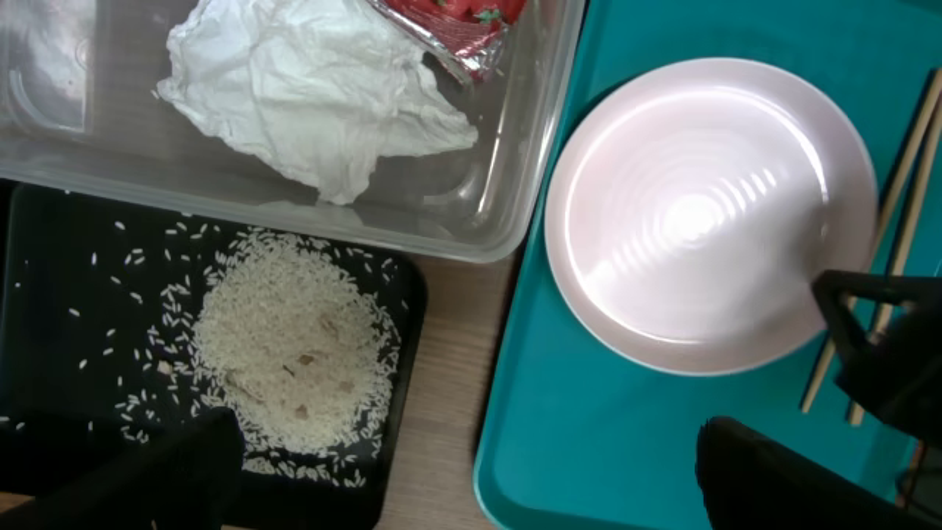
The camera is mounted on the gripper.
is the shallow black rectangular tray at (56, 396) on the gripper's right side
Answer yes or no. no
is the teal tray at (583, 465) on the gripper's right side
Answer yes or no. yes
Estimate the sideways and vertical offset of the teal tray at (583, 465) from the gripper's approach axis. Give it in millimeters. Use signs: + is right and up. (79, -204)
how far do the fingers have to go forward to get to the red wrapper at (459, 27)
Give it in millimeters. 215
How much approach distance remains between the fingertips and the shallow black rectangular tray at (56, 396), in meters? 0.17
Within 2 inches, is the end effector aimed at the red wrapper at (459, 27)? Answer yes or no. no
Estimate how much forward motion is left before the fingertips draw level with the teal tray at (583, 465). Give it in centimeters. 17
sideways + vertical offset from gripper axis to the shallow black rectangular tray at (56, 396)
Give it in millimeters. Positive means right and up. (-271, -140)
